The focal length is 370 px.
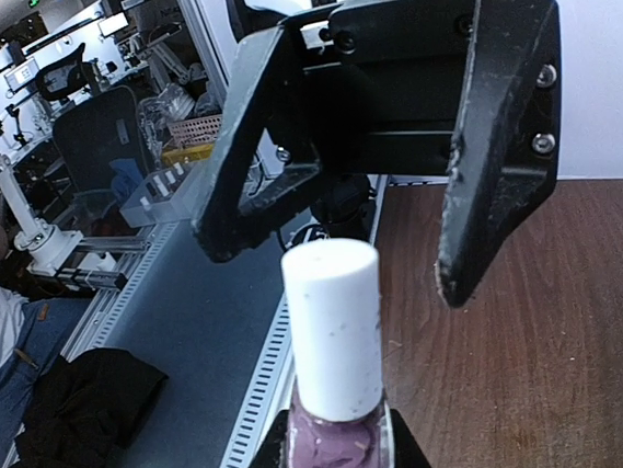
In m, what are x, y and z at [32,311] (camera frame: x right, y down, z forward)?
(-0.816, 0.226, 0.859)

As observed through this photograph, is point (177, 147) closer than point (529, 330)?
No

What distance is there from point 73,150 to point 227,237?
5.343ft

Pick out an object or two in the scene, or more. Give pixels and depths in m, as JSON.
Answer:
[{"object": "white cap", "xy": [332, 332], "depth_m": 0.054}]

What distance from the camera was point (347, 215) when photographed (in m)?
0.548

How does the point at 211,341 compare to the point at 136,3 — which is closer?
the point at 211,341

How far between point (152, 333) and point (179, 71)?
3.214 ft

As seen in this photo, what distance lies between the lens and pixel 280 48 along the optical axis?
0.362 feet

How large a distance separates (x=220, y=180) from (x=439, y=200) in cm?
60.5

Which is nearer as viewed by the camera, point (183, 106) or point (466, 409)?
point (466, 409)

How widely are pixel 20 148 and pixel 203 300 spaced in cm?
326.1

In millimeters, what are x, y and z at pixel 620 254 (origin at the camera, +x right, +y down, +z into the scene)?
(471, 34, 431)

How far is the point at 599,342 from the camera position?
0.358m

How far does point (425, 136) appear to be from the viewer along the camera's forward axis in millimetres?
126

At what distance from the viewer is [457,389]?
1.280 feet

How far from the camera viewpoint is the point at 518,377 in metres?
0.371

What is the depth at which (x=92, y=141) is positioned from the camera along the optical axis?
1301 millimetres

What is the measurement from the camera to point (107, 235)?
987 mm
